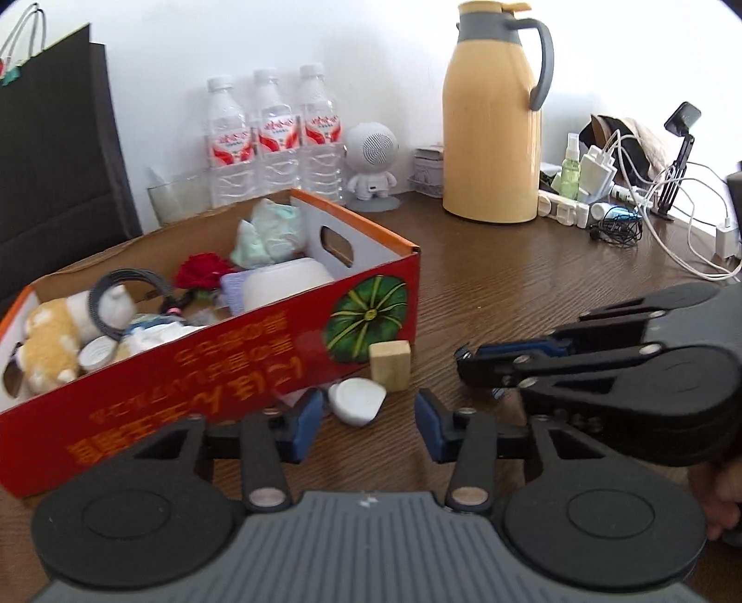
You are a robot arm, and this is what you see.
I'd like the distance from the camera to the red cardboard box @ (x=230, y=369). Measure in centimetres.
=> It's 16.7 centimetres away.
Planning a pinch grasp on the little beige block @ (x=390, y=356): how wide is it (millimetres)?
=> 23 millimetres, roughly.
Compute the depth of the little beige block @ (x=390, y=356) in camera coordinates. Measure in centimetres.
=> I'd estimate 18.8 centimetres.
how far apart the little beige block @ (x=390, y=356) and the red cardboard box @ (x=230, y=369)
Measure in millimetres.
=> 86 millimetres
